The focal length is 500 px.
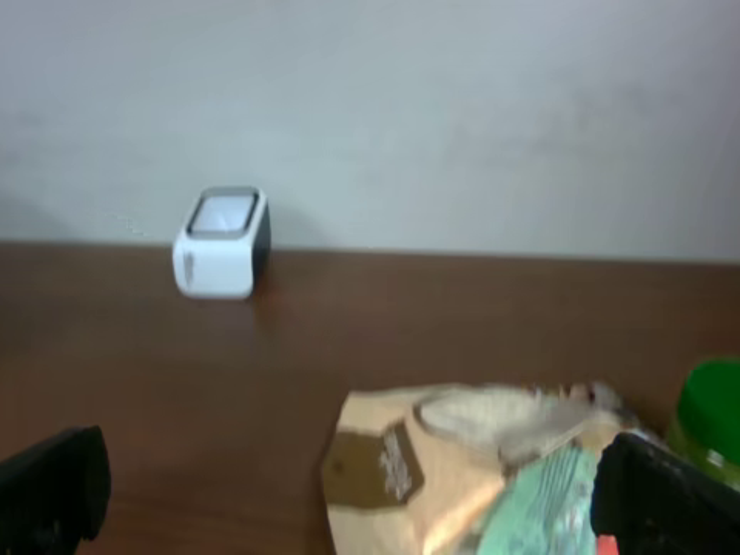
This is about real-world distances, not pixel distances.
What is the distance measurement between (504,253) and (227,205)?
0.35m

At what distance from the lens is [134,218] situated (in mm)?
683

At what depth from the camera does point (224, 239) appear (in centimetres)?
53.5

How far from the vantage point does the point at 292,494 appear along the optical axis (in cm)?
32.0

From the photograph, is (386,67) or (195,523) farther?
(386,67)

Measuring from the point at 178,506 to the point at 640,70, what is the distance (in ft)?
1.90

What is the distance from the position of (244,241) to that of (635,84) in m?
0.44

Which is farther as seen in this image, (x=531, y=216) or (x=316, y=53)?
(x=531, y=216)

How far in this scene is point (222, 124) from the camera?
1.989ft

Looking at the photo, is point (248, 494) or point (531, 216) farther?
point (531, 216)

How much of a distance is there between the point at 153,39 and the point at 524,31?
0.42 m

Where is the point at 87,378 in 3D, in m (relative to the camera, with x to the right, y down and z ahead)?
(-0.251, 0.089, 0.428)

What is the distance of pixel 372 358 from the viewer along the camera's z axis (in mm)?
448

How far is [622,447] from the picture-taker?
3.50 inches

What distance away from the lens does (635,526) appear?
84mm

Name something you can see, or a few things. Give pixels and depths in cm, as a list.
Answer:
- brown pouch (426, 472): 29.3 cm

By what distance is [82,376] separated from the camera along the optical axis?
0.43m

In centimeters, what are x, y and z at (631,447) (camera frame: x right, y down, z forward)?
(4.4, 2.9, 8.6)
